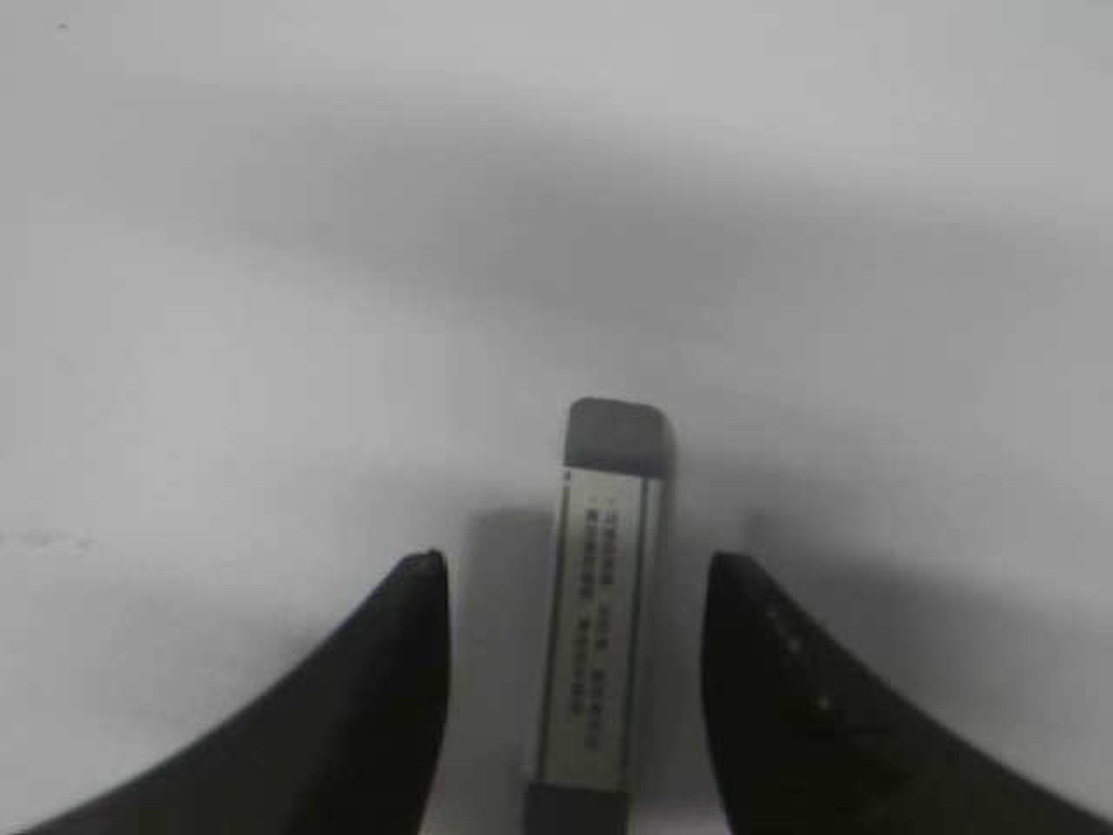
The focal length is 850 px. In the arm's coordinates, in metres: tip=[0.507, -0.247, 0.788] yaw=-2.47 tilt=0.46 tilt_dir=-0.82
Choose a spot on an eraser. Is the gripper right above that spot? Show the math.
Eraser: pixel (600, 607)
Where the gripper would land: (573, 604)
Gap right in the picture ≈ 0.004 m
Gap up in the picture ≈ 0.000 m
Picture right, in the arm's axes = (cos(yaw), sin(yaw)) = (cos(-2.47), sin(-2.47)) = (-0.783, -0.622)
Picture up, in the arm's axes = (-sin(yaw), cos(yaw)) = (0.622, -0.783)
Move = gap right · picture right + gap up · picture up = 0.004 · (-0.783, -0.622) + 0.000 · (0.622, -0.783) = (-0.003, -0.002) m
New position = tip + move = (0.507, -0.247) + (-0.003, -0.002) = (0.504, -0.249) m
Length of the move = √((-0.003)² + (-0.002)²) = 0.004 m
Lined up (within 0.02 m)? 0.004 < 0.02, so yes
